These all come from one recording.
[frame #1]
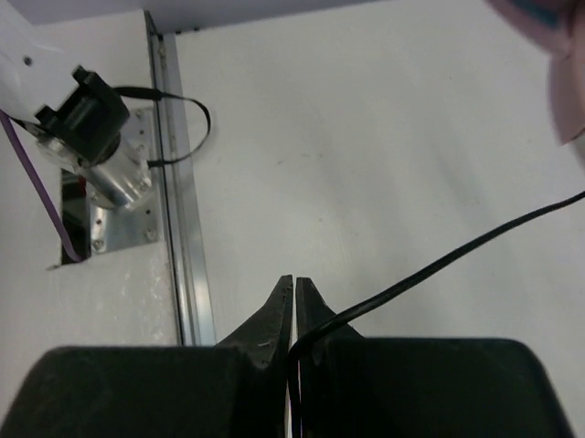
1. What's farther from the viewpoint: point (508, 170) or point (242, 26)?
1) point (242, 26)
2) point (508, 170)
1
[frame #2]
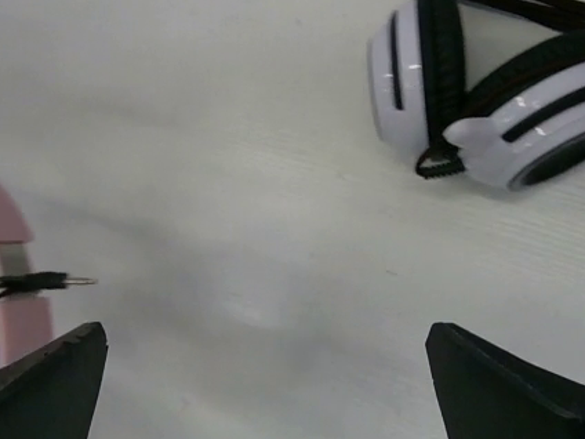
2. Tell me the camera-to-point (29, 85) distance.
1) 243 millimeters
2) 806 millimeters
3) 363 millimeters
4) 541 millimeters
4
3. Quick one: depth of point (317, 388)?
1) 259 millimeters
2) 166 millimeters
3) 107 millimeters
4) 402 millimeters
4
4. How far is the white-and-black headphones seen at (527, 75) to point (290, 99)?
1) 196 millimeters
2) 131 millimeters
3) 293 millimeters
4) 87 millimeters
1
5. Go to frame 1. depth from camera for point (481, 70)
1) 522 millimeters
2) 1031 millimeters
1
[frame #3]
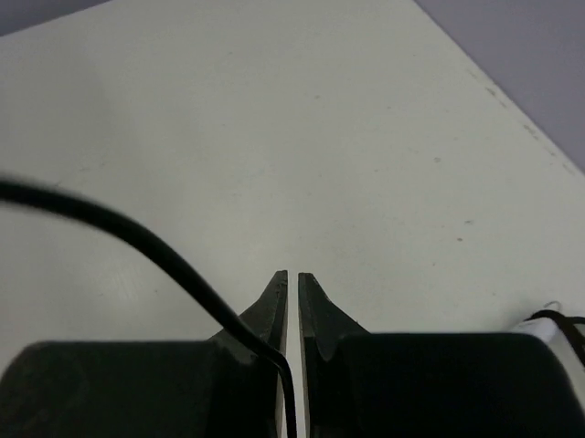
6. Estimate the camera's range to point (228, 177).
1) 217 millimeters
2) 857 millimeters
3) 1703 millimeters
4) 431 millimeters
4
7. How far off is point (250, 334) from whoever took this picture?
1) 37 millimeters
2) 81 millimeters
2
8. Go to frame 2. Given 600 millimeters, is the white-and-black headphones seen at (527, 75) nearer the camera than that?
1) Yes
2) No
1
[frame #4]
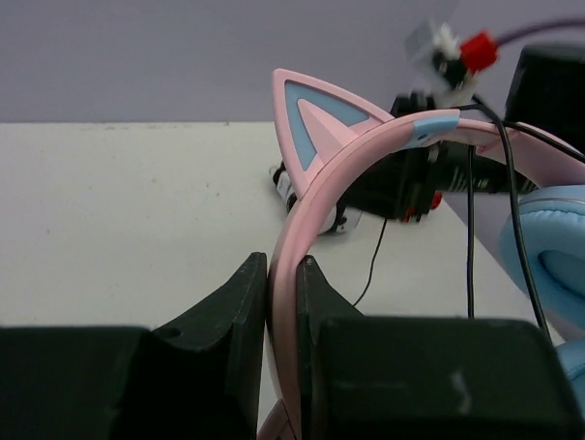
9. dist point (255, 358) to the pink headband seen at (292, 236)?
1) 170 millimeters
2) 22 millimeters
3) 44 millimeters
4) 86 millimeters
3
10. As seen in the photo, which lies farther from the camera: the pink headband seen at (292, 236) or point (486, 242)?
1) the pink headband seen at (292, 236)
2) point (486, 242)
2
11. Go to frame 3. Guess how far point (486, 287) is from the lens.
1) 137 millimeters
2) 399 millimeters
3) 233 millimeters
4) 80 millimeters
2
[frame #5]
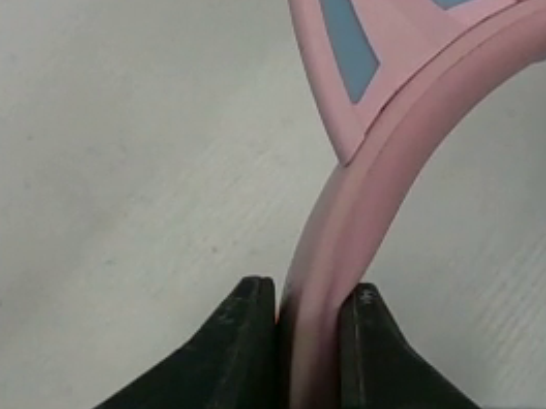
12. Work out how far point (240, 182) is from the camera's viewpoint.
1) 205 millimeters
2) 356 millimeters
2
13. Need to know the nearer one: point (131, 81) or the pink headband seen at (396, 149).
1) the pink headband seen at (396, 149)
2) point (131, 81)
1
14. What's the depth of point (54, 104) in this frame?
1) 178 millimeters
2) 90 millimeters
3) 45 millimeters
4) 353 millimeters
4
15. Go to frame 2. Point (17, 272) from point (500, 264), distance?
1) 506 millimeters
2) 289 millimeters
2
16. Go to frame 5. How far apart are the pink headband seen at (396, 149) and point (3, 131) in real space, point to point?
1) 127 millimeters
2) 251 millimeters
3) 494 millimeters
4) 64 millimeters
2
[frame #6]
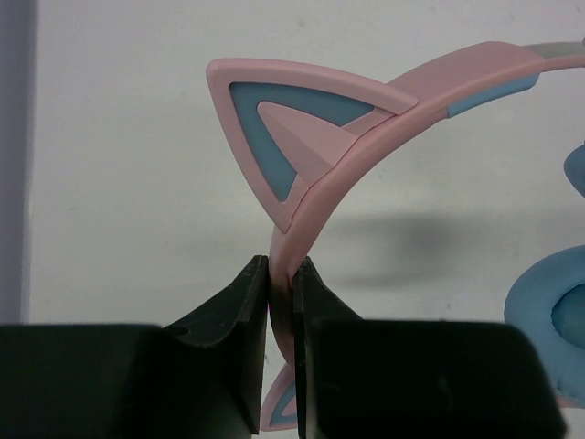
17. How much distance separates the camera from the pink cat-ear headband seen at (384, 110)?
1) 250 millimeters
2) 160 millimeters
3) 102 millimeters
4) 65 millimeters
3
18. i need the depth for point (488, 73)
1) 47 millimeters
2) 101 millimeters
2
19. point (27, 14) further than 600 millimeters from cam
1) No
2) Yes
1
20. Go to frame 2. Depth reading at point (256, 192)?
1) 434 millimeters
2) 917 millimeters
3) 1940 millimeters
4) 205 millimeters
1
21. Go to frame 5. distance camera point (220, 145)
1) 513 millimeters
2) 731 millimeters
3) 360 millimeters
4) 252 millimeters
3
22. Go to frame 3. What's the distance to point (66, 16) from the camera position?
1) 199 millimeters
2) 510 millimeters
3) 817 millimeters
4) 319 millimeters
2
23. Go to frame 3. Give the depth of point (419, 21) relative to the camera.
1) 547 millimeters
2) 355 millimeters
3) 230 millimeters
1
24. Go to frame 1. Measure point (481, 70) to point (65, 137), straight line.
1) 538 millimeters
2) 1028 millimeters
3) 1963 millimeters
1
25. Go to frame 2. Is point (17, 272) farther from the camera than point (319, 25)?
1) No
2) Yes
1
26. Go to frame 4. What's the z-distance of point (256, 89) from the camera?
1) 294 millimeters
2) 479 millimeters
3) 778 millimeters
3
